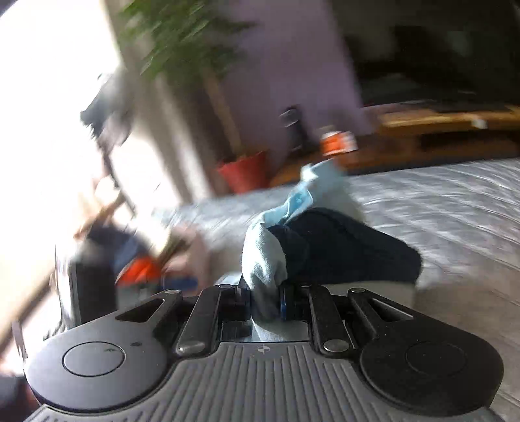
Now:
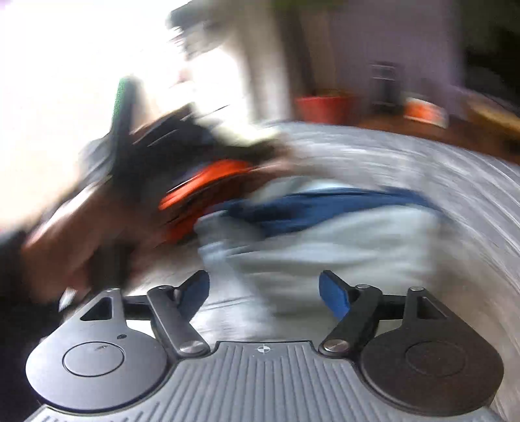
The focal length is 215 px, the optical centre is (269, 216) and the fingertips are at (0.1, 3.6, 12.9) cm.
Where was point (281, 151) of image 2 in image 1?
[191, 241]
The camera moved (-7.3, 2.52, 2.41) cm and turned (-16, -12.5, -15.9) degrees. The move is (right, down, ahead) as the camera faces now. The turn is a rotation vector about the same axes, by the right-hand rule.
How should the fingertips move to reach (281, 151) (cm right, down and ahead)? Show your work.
Match in image 1: (191, 241)
Lens distortion: too large to triangulate
Depth by eye ≈ 31.6 cm
Right of the camera ≈ 1.8 cm
Down from the camera ≈ -9.8 cm
From the fingertips = (right, down, depth) - fingertips = (1.8, -9.8, 31.6) - (0.1, 3.6, 12.9) = (1.7, -13.4, 18.7) cm
Between the fingers? no
